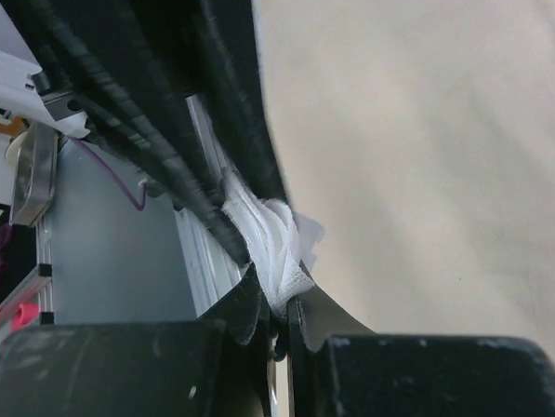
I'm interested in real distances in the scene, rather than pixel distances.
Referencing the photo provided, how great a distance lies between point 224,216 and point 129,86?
0.145ft

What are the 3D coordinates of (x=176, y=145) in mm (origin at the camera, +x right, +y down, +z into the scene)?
(-29, -18, 104)

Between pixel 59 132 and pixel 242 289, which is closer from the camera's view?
pixel 242 289

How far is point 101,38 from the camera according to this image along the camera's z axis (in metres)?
0.092

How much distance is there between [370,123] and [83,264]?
612 millimetres

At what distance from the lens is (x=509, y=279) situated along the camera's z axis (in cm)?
26.7

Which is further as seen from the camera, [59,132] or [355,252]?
[59,132]

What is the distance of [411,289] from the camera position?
0.312m

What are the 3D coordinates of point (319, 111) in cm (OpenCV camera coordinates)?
(4.7, -10.9, 41.4)

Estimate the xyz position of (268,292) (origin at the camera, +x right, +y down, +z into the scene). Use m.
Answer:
(-0.003, 0.023, 0.099)

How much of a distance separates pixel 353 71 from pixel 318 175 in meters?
0.118

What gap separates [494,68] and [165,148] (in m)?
0.308

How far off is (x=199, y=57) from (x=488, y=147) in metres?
0.267

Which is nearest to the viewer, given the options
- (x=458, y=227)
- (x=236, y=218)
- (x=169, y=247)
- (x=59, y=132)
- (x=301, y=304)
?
(x=301, y=304)

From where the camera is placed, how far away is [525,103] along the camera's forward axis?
28.3 cm

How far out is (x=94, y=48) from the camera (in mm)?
91

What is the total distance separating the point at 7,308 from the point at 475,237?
101.4cm

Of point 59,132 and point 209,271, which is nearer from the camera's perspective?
point 209,271

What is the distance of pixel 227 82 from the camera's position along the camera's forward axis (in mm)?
107

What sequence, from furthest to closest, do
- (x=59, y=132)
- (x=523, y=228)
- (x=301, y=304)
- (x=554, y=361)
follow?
(x=59, y=132) → (x=523, y=228) → (x=554, y=361) → (x=301, y=304)

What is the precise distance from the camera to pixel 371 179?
357 mm

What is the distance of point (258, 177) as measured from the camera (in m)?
0.116

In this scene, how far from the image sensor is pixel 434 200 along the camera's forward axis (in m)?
0.314
